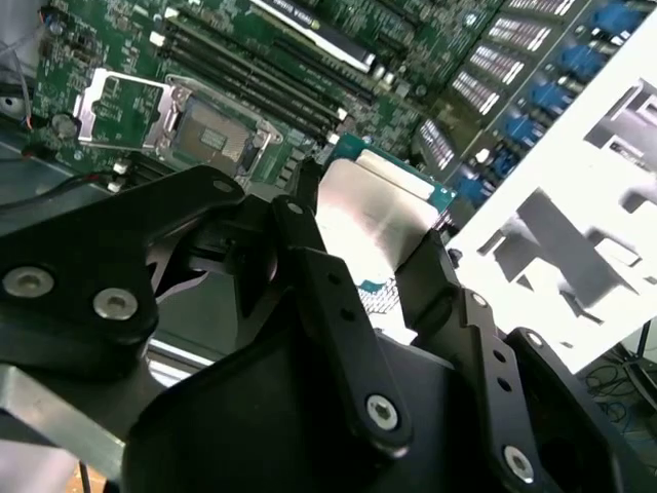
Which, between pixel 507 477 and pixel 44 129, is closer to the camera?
pixel 507 477

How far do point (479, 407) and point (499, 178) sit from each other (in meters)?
0.18

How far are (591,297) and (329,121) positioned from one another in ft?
0.77

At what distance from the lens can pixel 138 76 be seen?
0.32 meters

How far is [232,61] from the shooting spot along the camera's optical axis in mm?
309

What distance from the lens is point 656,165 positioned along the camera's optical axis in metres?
0.36

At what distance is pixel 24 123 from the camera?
351 mm

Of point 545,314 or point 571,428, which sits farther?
point 545,314

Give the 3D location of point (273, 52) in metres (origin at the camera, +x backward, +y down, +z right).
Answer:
(-0.307, -0.145, -0.041)

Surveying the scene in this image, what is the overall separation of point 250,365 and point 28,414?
35 millimetres

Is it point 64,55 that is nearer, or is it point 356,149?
point 356,149

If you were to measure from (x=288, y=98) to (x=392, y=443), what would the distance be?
11.95 inches

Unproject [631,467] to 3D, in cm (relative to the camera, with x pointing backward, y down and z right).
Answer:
(-8.3, 4.6, 6.3)

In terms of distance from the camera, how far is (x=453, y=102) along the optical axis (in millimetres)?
289

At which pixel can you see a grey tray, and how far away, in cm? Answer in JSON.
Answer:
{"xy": [575, 205], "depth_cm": 38.8}

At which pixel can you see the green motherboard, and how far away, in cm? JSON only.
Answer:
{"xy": [339, 62], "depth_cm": 24.7}

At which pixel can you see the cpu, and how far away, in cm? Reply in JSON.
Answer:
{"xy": [375, 211], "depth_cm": 15.1}

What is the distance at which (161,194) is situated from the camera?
0.317ft

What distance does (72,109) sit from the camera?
0.33 metres

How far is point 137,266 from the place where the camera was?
0.07 m
